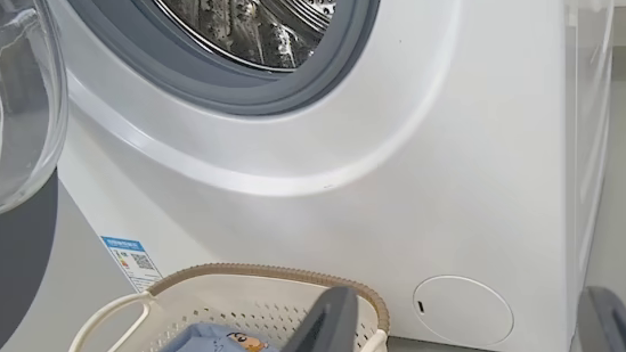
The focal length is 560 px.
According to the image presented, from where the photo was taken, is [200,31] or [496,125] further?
[200,31]

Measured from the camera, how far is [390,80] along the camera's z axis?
1.502 ft

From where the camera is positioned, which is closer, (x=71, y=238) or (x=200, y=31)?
(x=200, y=31)

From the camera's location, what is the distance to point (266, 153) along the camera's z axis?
57.6 cm

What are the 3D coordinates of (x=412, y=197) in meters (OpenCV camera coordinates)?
(0.085, 0.018, 0.494)

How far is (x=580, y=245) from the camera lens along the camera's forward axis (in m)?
0.50

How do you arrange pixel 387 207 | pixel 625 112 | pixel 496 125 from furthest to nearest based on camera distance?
pixel 625 112, pixel 387 207, pixel 496 125

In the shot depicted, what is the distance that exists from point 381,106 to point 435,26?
3.50 inches

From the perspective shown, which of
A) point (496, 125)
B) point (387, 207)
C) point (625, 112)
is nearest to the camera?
point (496, 125)

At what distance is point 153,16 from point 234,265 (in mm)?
259

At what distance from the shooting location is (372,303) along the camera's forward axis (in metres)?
0.54

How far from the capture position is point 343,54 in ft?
1.53

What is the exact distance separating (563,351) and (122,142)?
0.49 meters

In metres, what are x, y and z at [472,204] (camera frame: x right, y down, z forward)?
(0.132, 0.023, 0.466)

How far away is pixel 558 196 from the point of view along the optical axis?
0.41 meters

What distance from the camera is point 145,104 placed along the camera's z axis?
611mm

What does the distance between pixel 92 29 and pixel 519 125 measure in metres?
0.39

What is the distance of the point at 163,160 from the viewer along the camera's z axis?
62.7cm

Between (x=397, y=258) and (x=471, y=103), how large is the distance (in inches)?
7.68

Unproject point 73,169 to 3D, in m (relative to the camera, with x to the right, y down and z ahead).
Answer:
(-0.259, -0.006, 0.709)

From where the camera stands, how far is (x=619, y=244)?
66.9 cm

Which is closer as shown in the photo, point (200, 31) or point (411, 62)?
point (411, 62)
